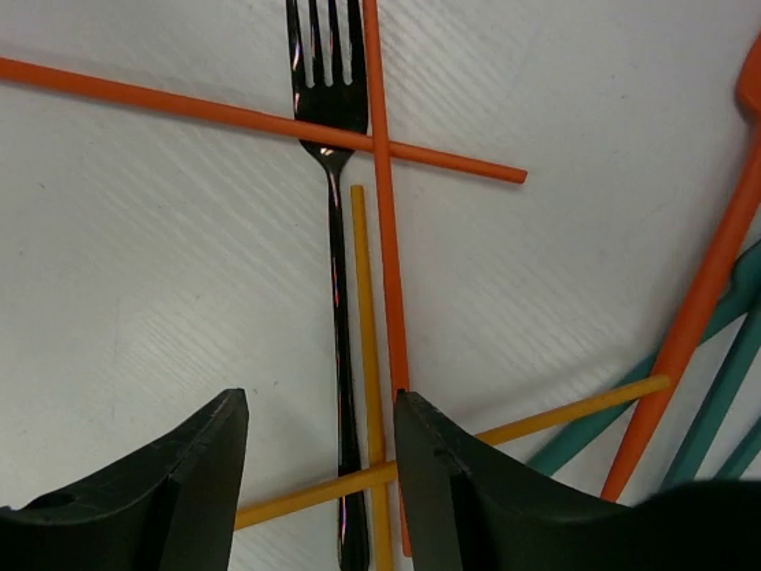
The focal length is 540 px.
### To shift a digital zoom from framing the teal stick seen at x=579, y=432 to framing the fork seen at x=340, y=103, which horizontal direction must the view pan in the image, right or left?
Left

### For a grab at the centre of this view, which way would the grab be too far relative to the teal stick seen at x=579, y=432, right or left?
Left

